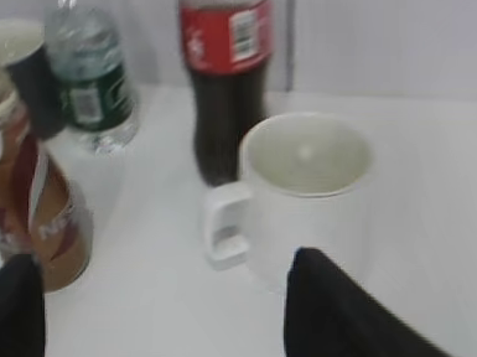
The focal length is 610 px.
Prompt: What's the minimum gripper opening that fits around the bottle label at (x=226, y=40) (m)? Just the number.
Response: 0.06

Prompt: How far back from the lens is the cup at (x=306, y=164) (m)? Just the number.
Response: 0.40

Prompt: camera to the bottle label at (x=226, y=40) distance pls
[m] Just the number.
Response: 0.37

